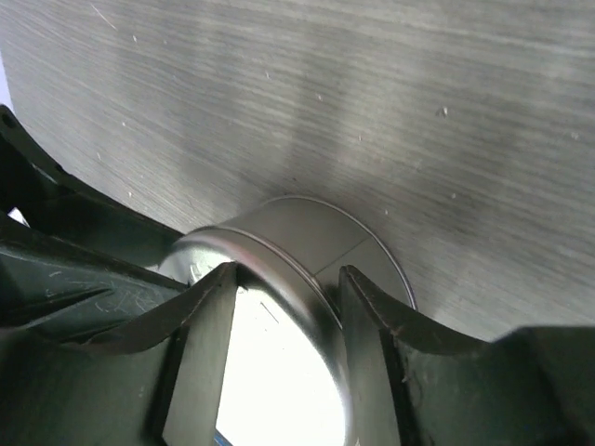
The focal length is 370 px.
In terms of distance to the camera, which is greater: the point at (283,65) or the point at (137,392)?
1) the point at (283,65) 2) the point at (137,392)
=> 1) the point at (283,65)
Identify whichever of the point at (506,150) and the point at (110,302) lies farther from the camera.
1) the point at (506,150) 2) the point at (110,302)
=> 2) the point at (110,302)
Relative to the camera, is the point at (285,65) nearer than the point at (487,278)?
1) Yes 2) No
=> 2) No
